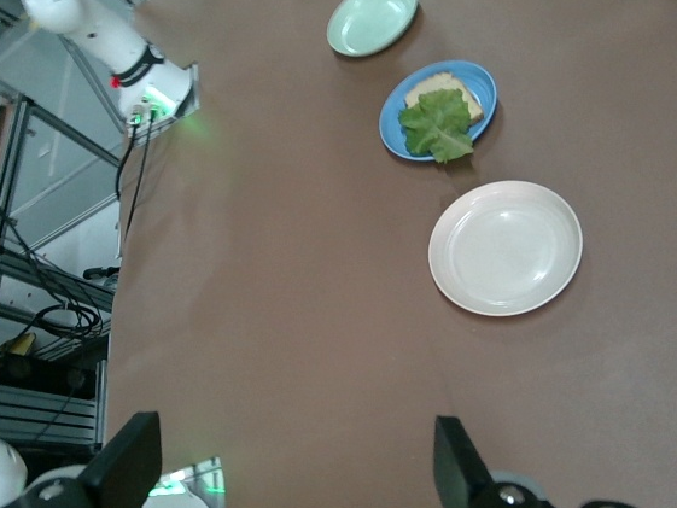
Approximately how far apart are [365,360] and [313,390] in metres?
0.093

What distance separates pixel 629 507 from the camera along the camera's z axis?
0.098 metres

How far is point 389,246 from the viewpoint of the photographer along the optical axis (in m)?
0.738

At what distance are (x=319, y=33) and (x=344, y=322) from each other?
2.291 feet

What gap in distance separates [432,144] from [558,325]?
331 mm

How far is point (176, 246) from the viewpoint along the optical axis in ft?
3.231

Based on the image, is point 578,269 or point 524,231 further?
point 524,231

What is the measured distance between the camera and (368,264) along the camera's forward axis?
0.743 m

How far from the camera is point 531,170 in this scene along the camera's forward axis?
0.678m

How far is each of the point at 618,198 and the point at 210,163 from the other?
0.800m

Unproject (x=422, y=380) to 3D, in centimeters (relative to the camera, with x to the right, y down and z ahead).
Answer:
(11.3, 17.0, 62.6)

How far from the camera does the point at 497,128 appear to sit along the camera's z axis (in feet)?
2.407

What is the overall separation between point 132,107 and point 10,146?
34.00 inches

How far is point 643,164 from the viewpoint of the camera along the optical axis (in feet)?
1.989

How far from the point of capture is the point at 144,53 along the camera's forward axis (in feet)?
3.633

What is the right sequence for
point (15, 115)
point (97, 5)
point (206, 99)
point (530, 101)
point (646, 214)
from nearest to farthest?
1. point (646, 214)
2. point (530, 101)
3. point (97, 5)
4. point (206, 99)
5. point (15, 115)

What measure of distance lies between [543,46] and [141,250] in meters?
0.885

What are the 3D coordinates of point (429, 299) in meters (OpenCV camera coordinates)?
(0.129, 0.066, 0.670)

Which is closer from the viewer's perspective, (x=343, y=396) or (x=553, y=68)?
(x=343, y=396)

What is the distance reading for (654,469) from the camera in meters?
0.476

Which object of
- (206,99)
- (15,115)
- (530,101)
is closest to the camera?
(530,101)

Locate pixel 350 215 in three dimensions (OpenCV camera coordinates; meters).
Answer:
(0.020, -0.066, 0.801)

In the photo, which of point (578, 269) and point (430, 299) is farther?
point (430, 299)
